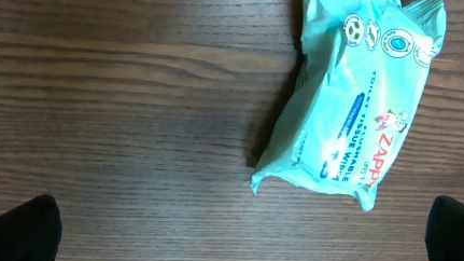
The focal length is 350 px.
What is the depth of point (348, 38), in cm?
16.0
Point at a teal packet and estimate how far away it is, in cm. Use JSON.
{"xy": [373, 41], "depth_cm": 15.8}
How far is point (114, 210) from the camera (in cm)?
21.0
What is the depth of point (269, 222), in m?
0.223
